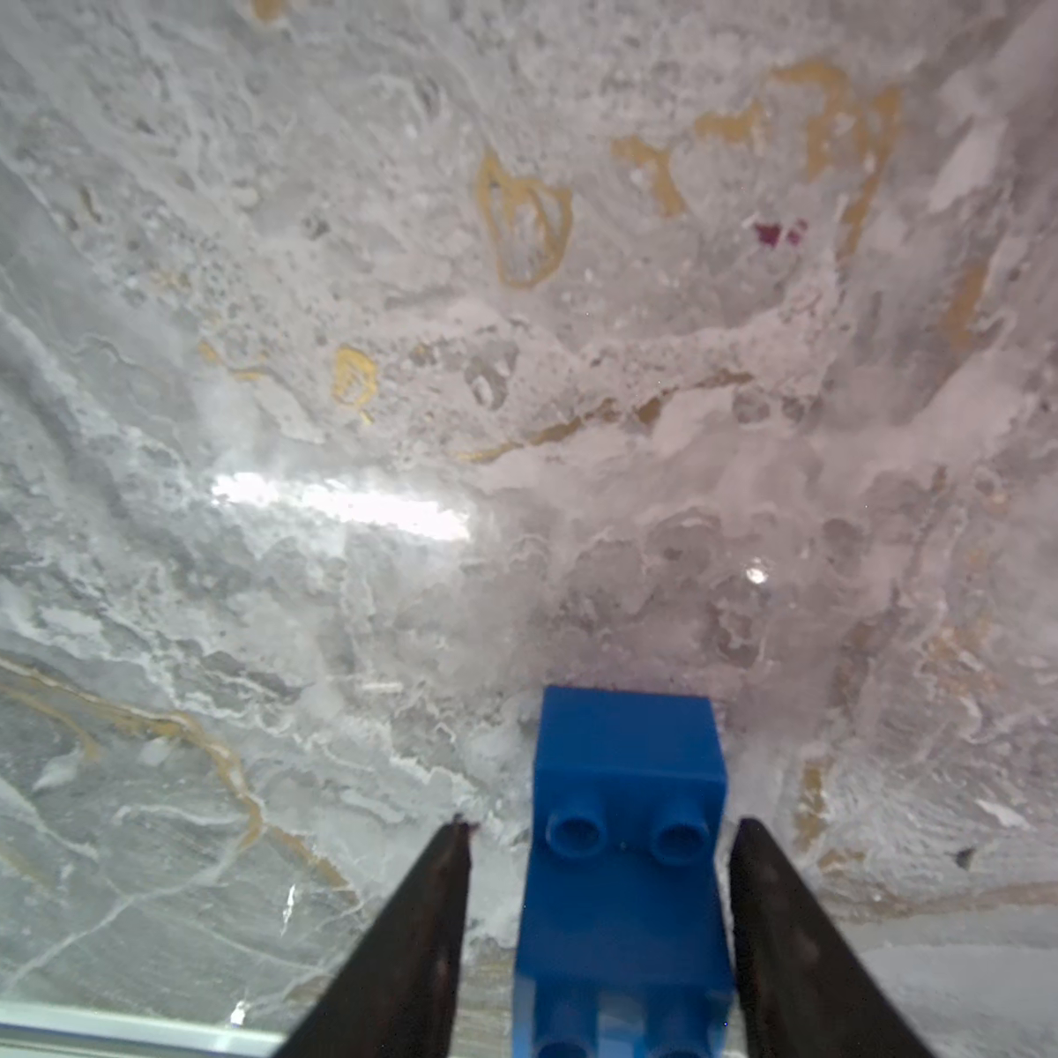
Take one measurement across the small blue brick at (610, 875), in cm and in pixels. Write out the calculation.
True size ~ 2.9 cm
Edges: (527, 872), (716, 880)
Size in pixels = sqrt((716 - 527)**2 + (880 - 872)**2) = 189 px
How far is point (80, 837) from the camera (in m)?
0.130
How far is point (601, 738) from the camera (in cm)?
9.9
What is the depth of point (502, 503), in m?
0.100
